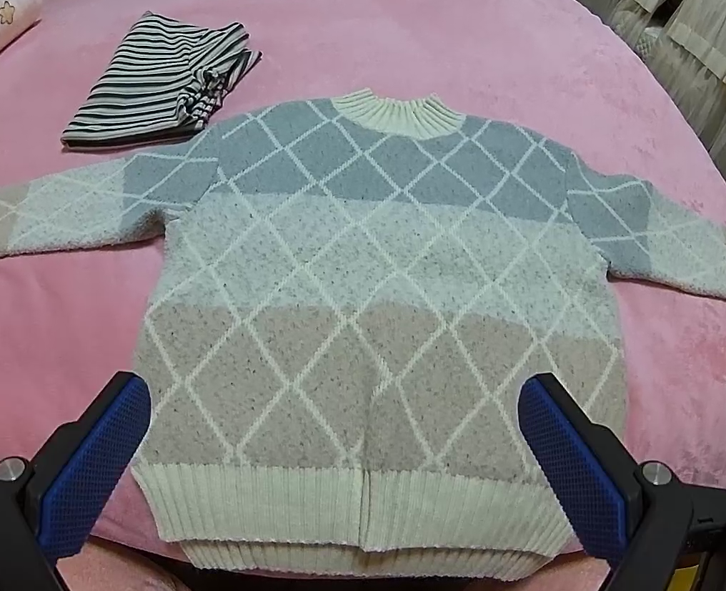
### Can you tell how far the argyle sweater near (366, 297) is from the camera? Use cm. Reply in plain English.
The depth of the argyle sweater near (366, 297) is 38.5 centimetres.

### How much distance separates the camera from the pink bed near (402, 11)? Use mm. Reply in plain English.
In this image, the depth of the pink bed near (402, 11) is roughly 766 millimetres.

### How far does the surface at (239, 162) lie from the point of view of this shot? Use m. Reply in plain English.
Measured from the camera, the surface at (239, 162) is 0.465 metres away.

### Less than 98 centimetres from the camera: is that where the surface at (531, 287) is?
yes

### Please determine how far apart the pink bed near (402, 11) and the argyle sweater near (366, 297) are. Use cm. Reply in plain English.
As the crow flies, the pink bed near (402, 11) to the argyle sweater near (366, 297) is 69.6 centimetres.

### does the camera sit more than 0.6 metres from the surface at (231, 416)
no

